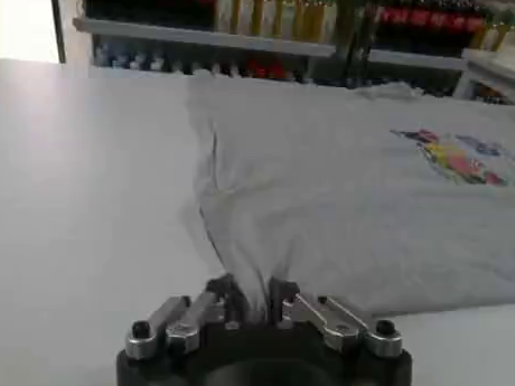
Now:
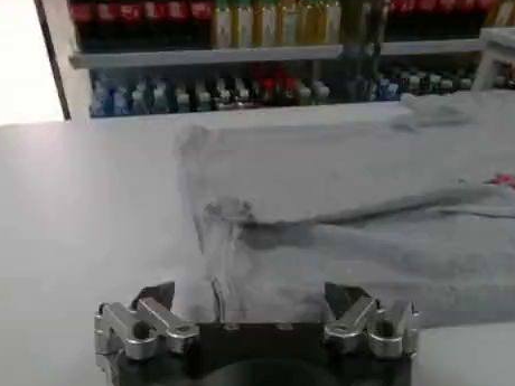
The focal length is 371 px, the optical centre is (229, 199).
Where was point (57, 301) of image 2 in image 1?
[24, 180]
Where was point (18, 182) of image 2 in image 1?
[7, 101]
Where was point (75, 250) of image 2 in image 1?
[46, 151]
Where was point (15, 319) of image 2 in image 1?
out of view
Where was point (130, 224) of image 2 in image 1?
[96, 141]
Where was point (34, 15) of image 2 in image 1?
out of view
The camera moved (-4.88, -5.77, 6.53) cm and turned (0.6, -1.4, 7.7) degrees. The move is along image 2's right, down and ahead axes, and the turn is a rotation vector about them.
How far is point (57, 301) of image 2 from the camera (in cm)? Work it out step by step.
Match in image 1: (24, 180)
Lens distortion: small
With the camera's turn undone = (24, 180) rotated by (-0.6, 1.4, -7.7) degrees = (35, 211)
Parallax in y = 211 - 301 = -90 px
Pixels from centre = 211 - 199 = 12 px
Depth = (focal length * move down - pixels from centre * move ahead) / parallax = (371 * (-5.77) - 12 * 6.53) / (-90) = (-2140.67 - 78.36) / (-90) = -2219.03 / (-90) = 24.7 cm
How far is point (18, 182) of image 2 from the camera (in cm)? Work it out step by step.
Match in image 1: (7, 101)
Lens distortion: small
With the camera's turn undone = (7, 101) rotated by (-0.6, 1.4, -7.7) degrees = (9, 136)
Parallax in y = 136 - 182 = -46 px
Pixels from centre = 136 - 199 = -63 px
Depth = (focal length * move down - pixels from centre * move ahead) / parallax = (371 * (-5.77) - (-63) * 6.53) / (-46) = (-2140.67 - (-411.39)) / (-46) = -1729.28 / (-46) = 37.6 cm
